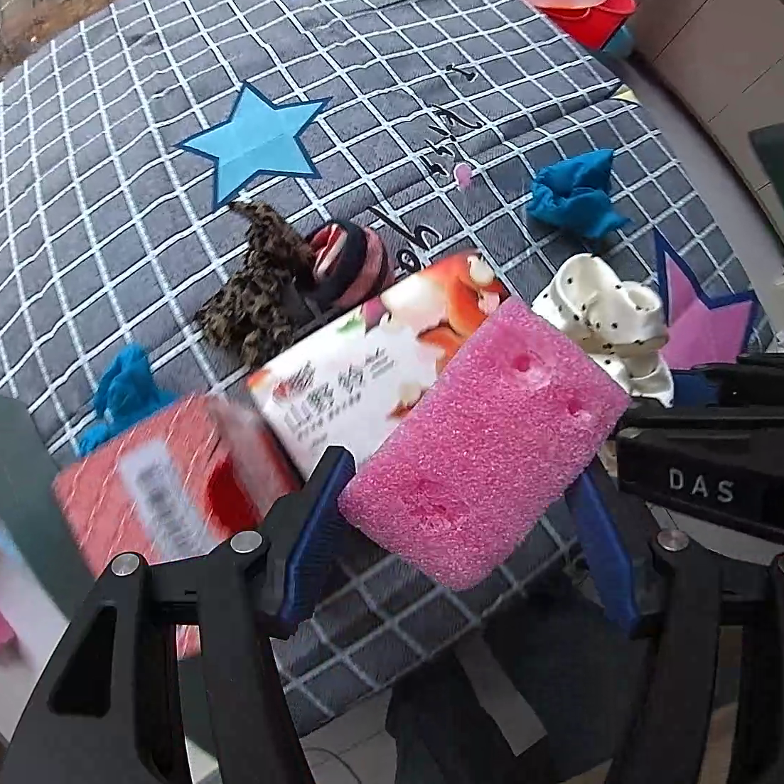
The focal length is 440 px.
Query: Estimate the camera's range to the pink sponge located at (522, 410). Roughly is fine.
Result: 0.10 metres.
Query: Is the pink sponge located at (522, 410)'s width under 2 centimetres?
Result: No.
